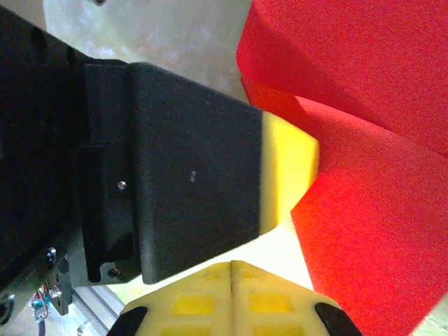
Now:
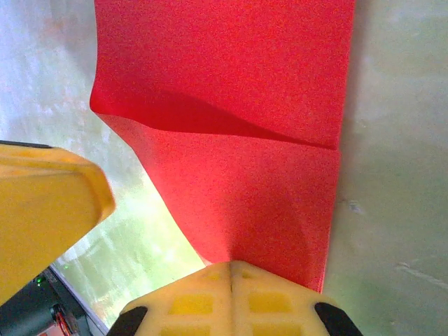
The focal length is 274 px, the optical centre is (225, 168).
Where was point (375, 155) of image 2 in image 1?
out of view
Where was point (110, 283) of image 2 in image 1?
hidden
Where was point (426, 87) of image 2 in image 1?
out of view
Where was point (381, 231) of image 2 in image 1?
out of view
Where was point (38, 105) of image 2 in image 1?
[89, 42]
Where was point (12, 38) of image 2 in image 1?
out of view
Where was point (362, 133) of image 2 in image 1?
out of view
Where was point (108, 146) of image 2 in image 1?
hidden
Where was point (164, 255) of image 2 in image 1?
hidden
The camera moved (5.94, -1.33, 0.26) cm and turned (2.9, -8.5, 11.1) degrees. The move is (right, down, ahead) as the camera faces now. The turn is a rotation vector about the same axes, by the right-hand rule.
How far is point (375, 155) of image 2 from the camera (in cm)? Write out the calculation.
In image 1: out of view, so can't triangulate
Estimated depth ≈ 5.4 cm
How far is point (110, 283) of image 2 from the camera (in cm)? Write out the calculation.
In image 1: hidden, so can't triangulate
Estimated depth ≈ 20.0 cm
